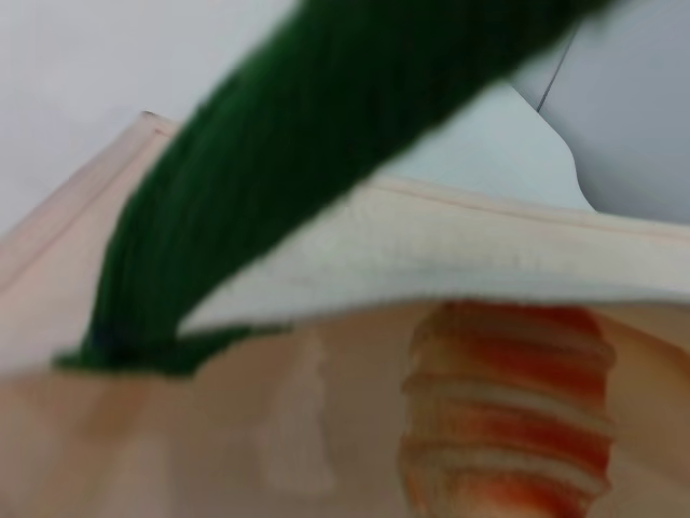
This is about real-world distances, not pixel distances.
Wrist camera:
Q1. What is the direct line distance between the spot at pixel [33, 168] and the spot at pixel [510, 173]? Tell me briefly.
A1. About 279 mm, straight-line.

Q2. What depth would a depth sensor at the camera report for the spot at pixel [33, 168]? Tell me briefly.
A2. The camera is 351 mm from the spot at pixel [33, 168].

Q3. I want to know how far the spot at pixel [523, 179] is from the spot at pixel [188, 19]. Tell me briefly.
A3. Estimated: 262 mm.

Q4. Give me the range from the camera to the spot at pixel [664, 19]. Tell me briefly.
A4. Somewhere near 382 mm.

